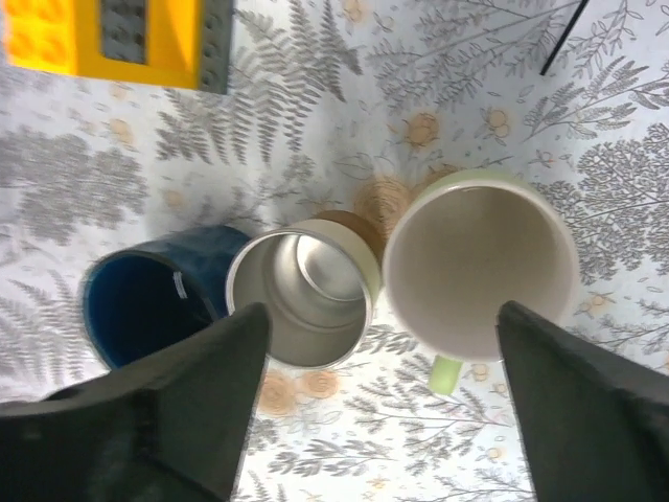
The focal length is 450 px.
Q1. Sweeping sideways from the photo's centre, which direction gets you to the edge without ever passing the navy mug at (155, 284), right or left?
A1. right

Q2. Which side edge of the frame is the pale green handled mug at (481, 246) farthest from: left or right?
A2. left

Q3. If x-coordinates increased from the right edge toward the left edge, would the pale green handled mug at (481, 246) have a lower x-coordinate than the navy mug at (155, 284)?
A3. yes

